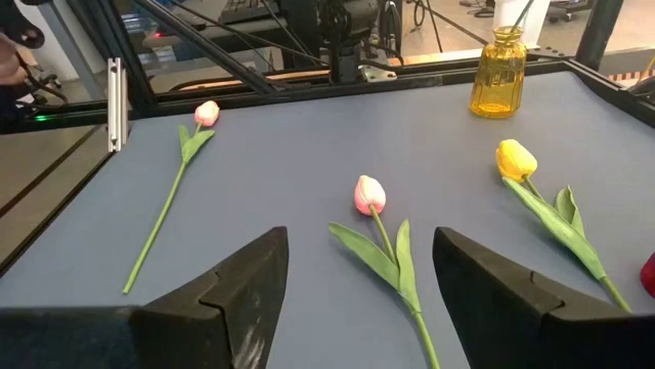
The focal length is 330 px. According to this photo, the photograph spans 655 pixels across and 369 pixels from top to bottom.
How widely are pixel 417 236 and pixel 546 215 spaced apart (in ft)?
0.365

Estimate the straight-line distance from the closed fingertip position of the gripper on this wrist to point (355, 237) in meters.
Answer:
0.183

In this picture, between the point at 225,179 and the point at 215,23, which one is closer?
the point at 225,179

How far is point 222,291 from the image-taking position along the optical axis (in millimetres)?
63

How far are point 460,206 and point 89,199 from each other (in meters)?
0.436

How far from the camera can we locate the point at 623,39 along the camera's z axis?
2.703 metres

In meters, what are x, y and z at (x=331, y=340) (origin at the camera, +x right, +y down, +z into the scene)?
(-0.001, 0.112, 0.237)

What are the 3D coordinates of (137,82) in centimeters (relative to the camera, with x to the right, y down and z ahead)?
(-32.6, -17.2, 54.6)

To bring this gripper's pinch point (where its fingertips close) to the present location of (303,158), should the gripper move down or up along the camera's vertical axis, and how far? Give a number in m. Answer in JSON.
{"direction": "up", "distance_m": 0.054}

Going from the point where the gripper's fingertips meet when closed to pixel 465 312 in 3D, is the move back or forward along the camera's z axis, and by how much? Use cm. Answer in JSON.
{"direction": "back", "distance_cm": 2.4}

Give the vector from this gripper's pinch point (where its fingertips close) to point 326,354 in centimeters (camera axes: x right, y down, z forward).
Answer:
(-1.4, 9.9, 12.0)

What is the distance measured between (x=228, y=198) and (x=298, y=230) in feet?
0.340

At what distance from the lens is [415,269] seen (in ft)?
0.911

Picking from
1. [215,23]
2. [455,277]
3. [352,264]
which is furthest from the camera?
[215,23]

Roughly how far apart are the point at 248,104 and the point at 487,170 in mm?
397

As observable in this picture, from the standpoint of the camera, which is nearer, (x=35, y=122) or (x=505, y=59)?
(x=505, y=59)

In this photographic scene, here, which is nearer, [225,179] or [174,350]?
[174,350]

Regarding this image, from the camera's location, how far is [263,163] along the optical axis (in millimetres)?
427

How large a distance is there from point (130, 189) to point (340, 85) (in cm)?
35.6

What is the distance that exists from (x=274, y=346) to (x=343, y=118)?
0.352 m

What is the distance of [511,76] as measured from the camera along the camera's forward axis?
43.1 centimetres

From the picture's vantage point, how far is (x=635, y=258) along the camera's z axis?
264 mm

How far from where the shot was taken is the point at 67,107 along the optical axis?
607 millimetres

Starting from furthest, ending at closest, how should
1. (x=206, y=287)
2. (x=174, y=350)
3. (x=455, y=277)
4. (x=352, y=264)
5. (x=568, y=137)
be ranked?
(x=568, y=137)
(x=352, y=264)
(x=455, y=277)
(x=206, y=287)
(x=174, y=350)

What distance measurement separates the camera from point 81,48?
2062 millimetres

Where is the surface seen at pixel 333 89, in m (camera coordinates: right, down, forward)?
(0.001, -0.163, 0.563)

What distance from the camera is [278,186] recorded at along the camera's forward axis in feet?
1.270
